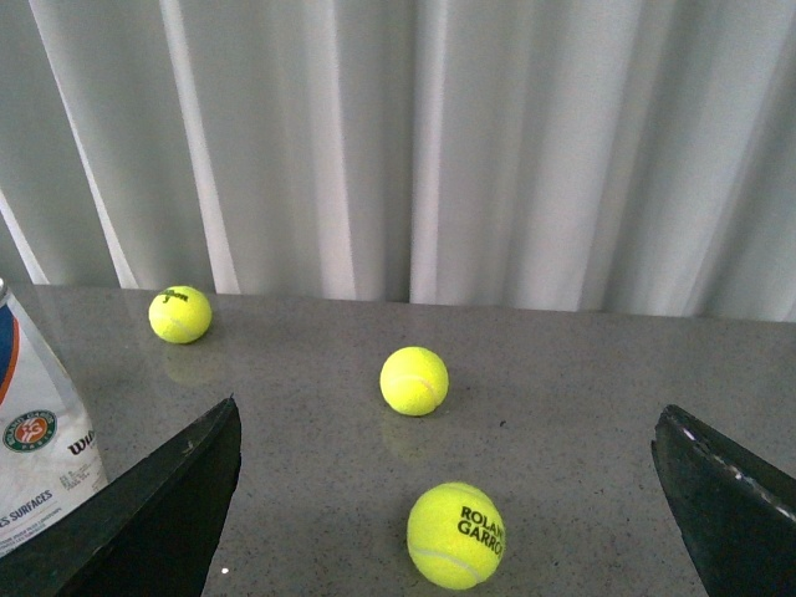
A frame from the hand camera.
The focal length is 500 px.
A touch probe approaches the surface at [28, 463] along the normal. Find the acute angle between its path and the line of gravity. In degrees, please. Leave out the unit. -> 80
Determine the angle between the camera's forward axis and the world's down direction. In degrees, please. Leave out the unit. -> 61
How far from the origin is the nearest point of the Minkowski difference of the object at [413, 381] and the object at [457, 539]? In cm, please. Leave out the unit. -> 12.1
